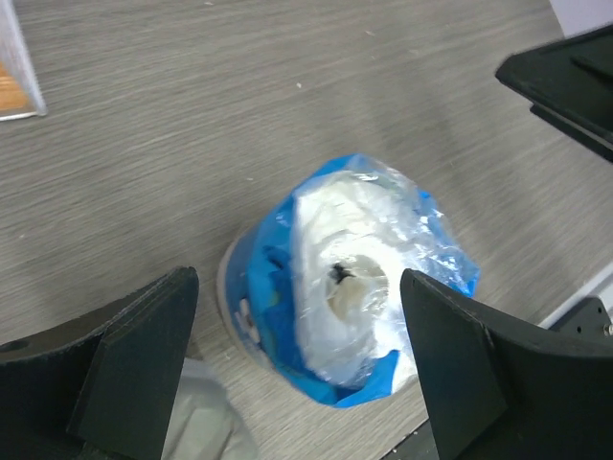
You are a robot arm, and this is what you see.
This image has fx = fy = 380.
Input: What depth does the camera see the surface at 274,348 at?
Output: The surface at 274,348 has a depth from the camera of 151 millimeters.
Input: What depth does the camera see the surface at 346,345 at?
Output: The surface at 346,345 has a depth from the camera of 143 millimeters.
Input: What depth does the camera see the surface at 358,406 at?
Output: The surface at 358,406 has a depth from the camera of 282 millimeters.
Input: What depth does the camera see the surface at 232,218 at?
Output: The surface at 232,218 has a depth from the camera of 269 millimeters.
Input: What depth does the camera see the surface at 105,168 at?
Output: The surface at 105,168 has a depth from the camera of 243 millimeters.
